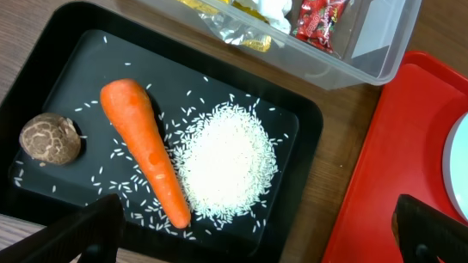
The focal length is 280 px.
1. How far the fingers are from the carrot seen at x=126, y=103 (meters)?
around 0.193 meters
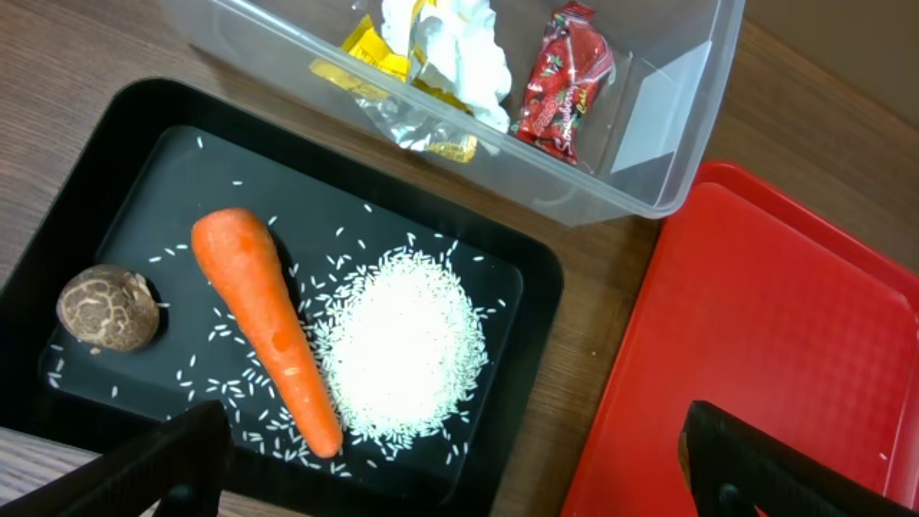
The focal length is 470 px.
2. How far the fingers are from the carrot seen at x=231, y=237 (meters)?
around 0.196 meters
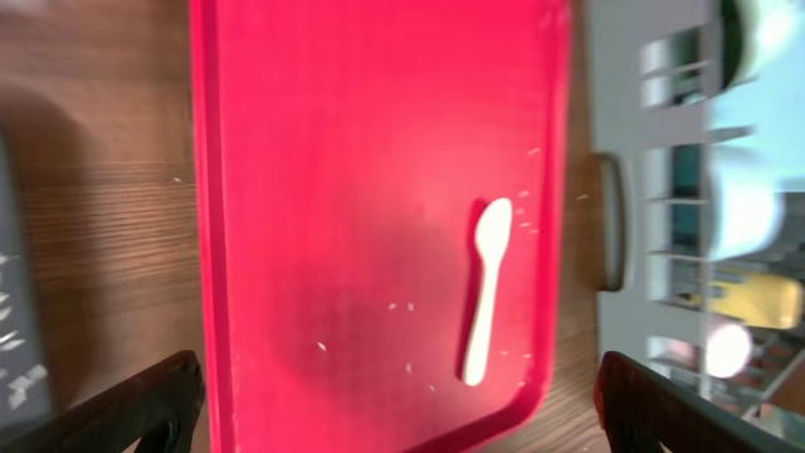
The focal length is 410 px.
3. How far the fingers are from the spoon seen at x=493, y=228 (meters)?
around 0.253 meters
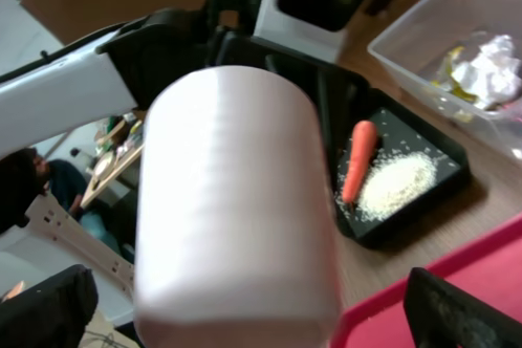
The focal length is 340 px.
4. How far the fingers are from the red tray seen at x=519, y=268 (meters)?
around 0.362 meters
